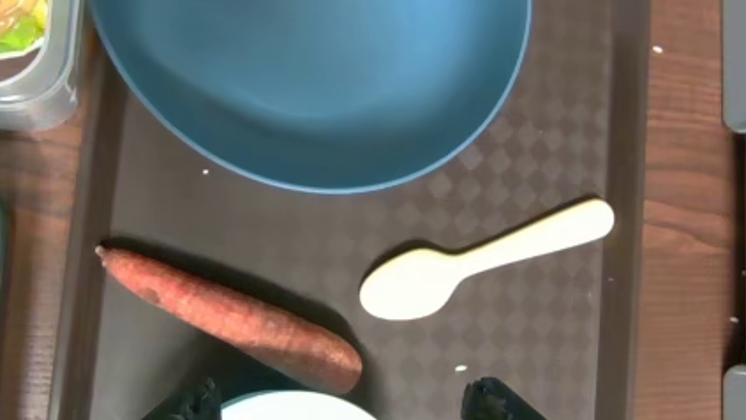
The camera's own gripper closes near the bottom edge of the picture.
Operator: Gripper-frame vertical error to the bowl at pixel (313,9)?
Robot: The gripper should go 33 mm up.
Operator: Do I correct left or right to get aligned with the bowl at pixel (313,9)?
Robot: Left, judging by the image.
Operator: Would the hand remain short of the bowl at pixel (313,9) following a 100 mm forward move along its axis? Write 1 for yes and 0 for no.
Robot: 1
